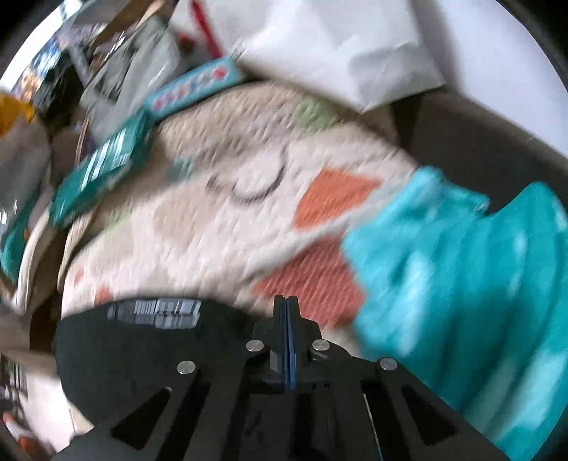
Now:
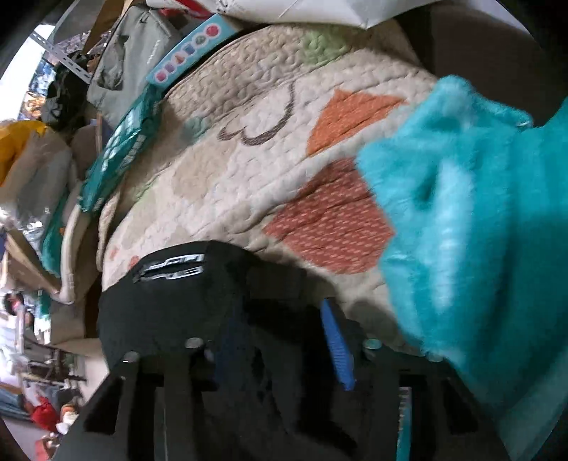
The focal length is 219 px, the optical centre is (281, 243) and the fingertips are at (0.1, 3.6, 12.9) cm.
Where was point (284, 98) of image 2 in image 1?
[276, 161]
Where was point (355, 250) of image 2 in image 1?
[331, 310]
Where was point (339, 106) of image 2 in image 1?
[326, 181]
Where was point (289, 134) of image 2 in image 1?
[278, 199]
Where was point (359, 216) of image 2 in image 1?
[336, 283]
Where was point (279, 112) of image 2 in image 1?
[271, 174]
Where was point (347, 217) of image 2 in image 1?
[326, 283]
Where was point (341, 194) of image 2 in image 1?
[323, 264]
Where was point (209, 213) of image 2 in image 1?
[194, 261]
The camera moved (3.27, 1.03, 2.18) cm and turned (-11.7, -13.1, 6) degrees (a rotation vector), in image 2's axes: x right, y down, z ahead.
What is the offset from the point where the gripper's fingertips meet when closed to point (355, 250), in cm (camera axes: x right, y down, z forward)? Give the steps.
In image 1: (331, 310)
Lens distortion: small
Without the rotation = (331, 310) rotated by (11.7, 13.1, -6) degrees = (389, 258)
Shift in x = 389 - 355 = 34 px
Pixels from centre = 389 - 281 = 108 px
Depth = (focal length * move right - pixels from centre * move ahead) / shift = (219 * 3.27 - 108 * 2.18) / 34 = (716.13 - 235.44) / 34 = 480.69 / 34 = 14.1 cm
Right of the camera: about 5.0 cm
Down from the camera: about 0.5 cm
Offset = (right, down, depth) - fingertips = (5.0, 0.5, 14.1) - (0.1, 3.6, 12.9) = (4.9, -3.1, 1.2) cm
Between the fingers? no
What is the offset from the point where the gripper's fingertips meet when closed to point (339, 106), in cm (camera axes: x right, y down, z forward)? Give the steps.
In image 1: (326, 181)
Lens distortion: too large to triangulate
Depth by eye: about 17.0 cm
Right of the camera: about 5.4 cm
Down from the camera: about -12.8 cm
Offset = (right, down, depth) - fingertips = (5.4, -12.8, 17.0) - (0.1, 3.6, 12.9) = (5.3, -16.4, 4.1) cm
Between the fingers? no
